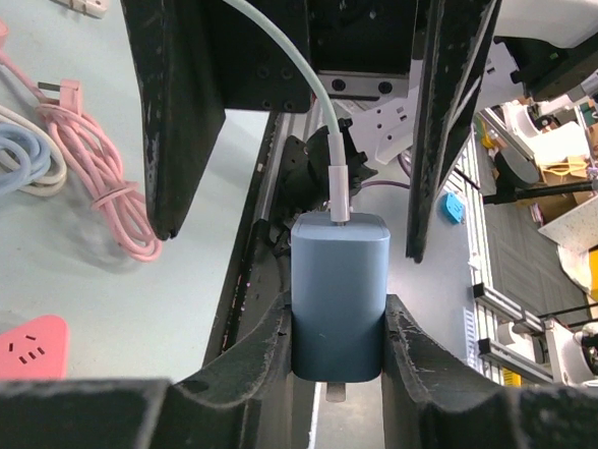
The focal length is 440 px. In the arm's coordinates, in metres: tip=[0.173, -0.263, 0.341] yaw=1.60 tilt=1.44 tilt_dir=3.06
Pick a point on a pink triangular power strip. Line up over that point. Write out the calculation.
Pink triangular power strip: at (22, 355)
Going straight down, the gripper lands at: (83, 416)
Gap right in the picture ≈ -0.059 m
Gap up in the picture ≈ 0.033 m
Picture right, in the arm's axes = (cos(yaw), sin(yaw)) = (cos(1.60), sin(1.60)) = (-0.029, 1.000)
Picture up, in the arm's axes = (-sin(yaw), cos(yaw)) = (-1.000, -0.029)
Move = gap right × picture right + gap up × picture up = -0.059 × (-0.029, 1.000) + 0.033 × (-1.000, -0.029) = (-0.031, -0.060) m
New position = tip + move = (0.173, -0.263) + (-0.031, -0.060) = (0.142, -0.323) m
Length of the move = √((-0.031)² + (-0.060)²) = 0.068 m
Already lined up (within 0.02 m)? 0.068 ≥ 0.02, so no
